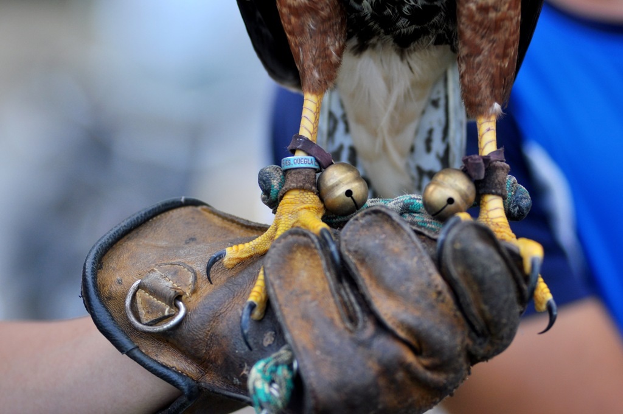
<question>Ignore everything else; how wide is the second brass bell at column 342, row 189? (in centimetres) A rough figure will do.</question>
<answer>Just about 2 cm.</answer>
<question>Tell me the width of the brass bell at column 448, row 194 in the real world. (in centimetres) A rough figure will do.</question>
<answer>Probably around 2 cm.</answer>
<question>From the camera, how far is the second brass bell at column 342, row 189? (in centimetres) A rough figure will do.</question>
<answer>28 cm, roughly.</answer>
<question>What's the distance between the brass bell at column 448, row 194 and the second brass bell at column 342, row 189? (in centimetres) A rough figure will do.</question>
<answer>Looks like 4 cm.</answer>
